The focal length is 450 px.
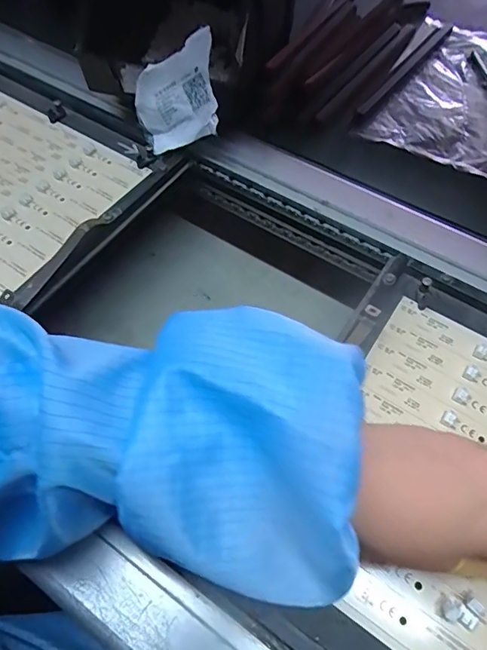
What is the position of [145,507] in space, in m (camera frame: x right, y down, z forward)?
(-0.040, 0.074, 0.180)

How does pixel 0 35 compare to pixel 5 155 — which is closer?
pixel 5 155

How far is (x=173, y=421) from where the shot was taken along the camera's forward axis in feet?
0.609

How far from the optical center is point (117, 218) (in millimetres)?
385

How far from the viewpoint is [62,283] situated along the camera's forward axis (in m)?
0.363

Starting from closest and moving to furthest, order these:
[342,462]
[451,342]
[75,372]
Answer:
1. [342,462]
2. [75,372]
3. [451,342]

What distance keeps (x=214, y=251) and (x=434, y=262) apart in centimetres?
23.8

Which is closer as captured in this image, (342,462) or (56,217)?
(342,462)

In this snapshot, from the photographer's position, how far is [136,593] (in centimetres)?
24.4

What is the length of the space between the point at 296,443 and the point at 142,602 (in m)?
0.148

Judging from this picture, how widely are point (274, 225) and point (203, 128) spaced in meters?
0.107

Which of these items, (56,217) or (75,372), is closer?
(75,372)

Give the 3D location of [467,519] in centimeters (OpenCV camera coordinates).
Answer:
(9.8, 8.5, 19.6)

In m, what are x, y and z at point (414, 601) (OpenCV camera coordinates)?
(0.096, 0.155, 0.251)

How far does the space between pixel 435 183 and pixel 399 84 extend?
0.135 meters

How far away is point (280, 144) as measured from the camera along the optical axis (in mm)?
421

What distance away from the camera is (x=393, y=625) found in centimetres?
24.6

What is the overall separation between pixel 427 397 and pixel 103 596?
23.5cm

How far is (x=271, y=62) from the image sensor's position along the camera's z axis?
1.464 feet

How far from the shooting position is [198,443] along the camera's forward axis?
0.611 ft

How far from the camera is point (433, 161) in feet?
1.373

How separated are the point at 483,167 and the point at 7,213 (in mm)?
433

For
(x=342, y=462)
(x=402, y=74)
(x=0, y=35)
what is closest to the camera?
(x=342, y=462)
